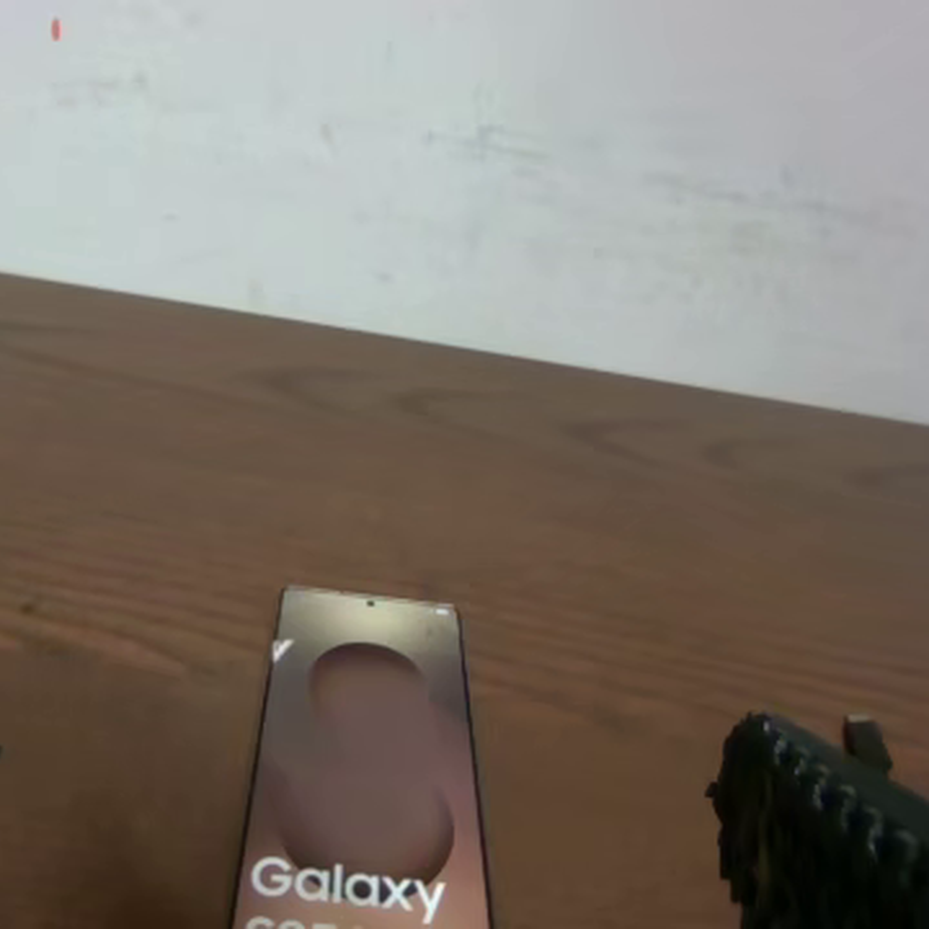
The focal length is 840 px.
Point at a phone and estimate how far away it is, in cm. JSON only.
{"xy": [365, 855], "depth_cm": 25.9}
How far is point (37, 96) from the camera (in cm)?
54.1
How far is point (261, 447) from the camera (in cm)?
45.9
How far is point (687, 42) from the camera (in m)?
0.513
